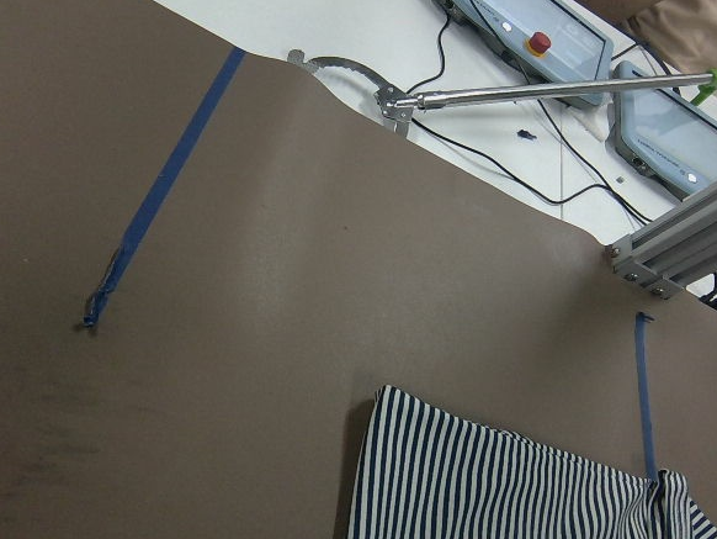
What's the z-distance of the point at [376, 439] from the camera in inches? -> 13.1
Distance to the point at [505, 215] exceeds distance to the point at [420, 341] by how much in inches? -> 4.0
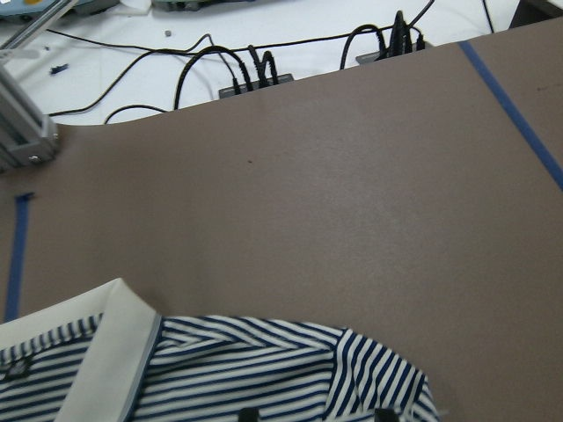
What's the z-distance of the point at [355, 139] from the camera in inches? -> 12.9
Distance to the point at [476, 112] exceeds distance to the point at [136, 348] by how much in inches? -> 3.0
